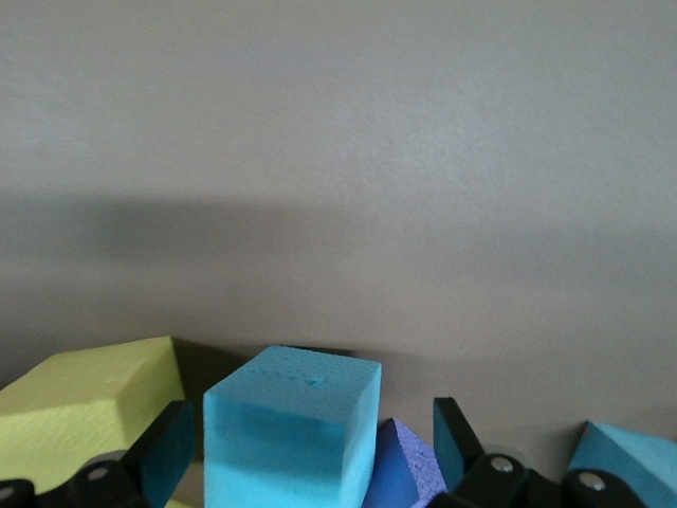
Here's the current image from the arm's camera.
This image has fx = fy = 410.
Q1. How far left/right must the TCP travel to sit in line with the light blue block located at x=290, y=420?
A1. Left by 7 mm

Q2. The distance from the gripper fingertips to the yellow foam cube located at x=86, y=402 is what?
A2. Approximately 85 mm

